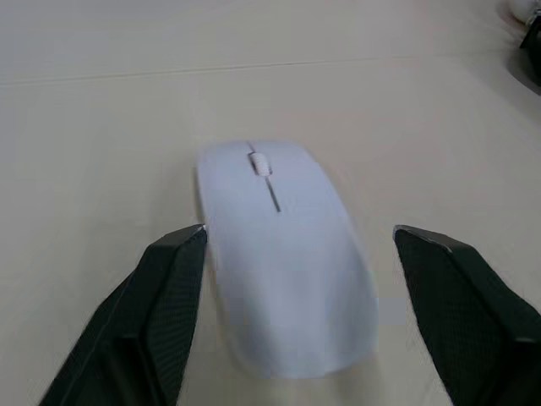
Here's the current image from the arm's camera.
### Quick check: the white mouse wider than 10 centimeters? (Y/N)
N

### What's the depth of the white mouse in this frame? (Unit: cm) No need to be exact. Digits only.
11

